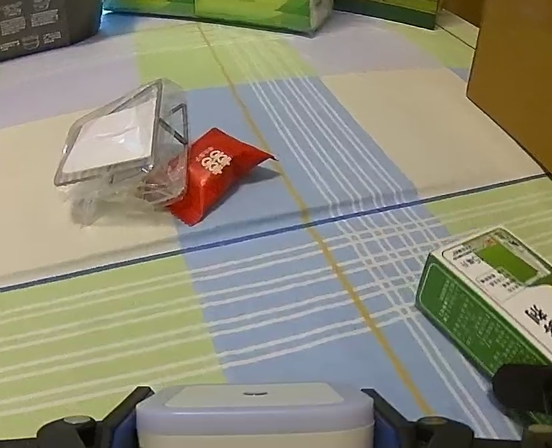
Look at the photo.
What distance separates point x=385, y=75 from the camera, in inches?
roughly 16.8 inches

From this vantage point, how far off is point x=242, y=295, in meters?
roughly 0.227 meters

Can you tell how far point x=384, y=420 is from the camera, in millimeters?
roughly 113 millimeters

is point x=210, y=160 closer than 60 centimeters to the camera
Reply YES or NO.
YES

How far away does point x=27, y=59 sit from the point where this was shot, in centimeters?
roughly 44.0 centimeters

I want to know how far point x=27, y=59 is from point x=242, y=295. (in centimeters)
roughly 37.6 centimeters

